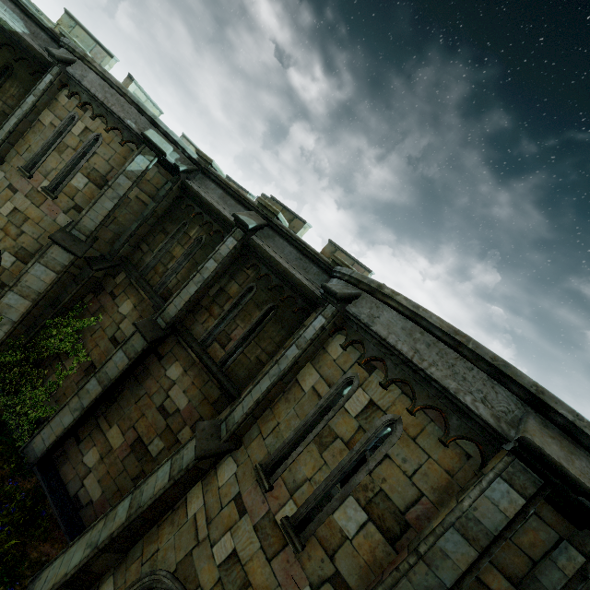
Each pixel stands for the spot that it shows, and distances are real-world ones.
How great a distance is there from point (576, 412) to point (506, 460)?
3.41 feet

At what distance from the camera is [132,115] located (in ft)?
31.1

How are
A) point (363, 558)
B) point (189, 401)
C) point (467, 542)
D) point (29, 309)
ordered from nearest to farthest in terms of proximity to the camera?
1. point (467, 542)
2. point (363, 558)
3. point (189, 401)
4. point (29, 309)

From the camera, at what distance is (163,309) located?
9.30 m

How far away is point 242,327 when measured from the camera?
8906 mm

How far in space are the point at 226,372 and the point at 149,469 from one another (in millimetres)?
3382

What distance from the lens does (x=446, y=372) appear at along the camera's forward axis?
4.47 metres

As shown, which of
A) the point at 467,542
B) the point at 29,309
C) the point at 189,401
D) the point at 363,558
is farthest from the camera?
the point at 29,309

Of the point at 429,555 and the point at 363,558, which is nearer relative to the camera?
the point at 429,555

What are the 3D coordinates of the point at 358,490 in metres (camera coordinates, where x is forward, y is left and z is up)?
(4.63, -0.99, -3.08)

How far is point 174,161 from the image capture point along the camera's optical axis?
10125 millimetres

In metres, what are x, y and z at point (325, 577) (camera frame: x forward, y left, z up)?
(4.44, -0.46, -4.25)

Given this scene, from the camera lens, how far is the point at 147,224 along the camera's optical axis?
10.6m

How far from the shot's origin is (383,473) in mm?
4574

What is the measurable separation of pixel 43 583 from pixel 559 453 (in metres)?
10.1

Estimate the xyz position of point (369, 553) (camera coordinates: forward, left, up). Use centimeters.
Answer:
(433, -109, -380)

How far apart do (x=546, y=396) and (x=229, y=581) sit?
5.67 meters

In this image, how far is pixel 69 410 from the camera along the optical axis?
8906 millimetres

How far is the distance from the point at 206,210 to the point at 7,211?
6.37 meters

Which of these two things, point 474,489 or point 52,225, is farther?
point 52,225

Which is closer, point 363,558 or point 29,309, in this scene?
point 363,558

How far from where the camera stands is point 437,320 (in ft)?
15.5

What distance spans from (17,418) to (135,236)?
688cm
